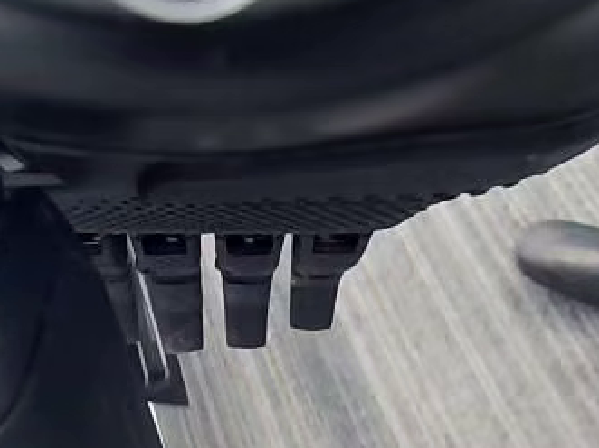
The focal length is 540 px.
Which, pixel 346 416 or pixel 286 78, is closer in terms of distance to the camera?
pixel 286 78

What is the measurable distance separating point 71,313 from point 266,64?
36mm

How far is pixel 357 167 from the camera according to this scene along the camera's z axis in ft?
0.23

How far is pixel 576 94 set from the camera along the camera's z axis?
2.58 inches

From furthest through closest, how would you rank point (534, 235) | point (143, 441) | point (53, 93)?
point (534, 235), point (143, 441), point (53, 93)

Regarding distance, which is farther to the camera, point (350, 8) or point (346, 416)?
point (346, 416)

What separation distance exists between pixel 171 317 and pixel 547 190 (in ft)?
1.93

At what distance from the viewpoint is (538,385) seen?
2.021 feet

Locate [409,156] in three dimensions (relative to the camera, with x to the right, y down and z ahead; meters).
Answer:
(0.013, -0.008, 0.070)

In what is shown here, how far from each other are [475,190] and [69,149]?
2.14 inches

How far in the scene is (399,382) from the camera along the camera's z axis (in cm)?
67.5

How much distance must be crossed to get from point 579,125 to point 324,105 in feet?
0.11

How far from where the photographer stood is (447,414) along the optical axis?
0.65 metres

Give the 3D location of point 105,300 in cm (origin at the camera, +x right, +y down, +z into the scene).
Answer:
(-2.6, 1.0, 6.9)

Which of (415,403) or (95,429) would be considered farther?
(415,403)

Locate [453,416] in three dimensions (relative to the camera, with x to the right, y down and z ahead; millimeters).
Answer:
(172, 221, 642)

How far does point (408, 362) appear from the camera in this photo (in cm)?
67.5

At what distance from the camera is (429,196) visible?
8.5cm

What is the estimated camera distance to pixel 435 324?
670 mm

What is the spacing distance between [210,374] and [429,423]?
0.33 meters

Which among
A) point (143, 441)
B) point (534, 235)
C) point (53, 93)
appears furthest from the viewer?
point (534, 235)

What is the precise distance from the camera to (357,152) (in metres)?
0.07

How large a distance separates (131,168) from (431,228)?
0.65m
